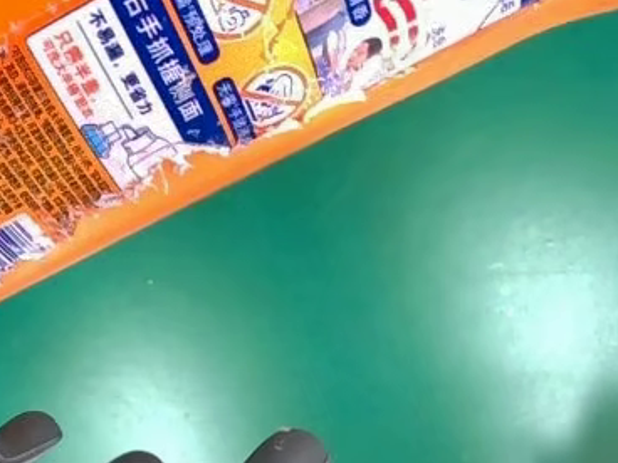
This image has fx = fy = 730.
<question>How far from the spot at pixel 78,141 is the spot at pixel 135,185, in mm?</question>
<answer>My estimate is 17 millimeters.</answer>
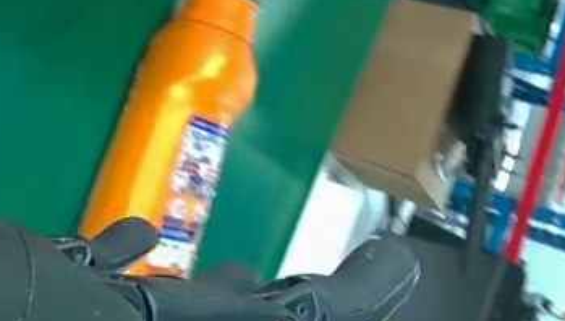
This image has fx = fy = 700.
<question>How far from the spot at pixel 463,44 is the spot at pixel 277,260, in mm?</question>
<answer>My estimate is 322 millimeters.</answer>
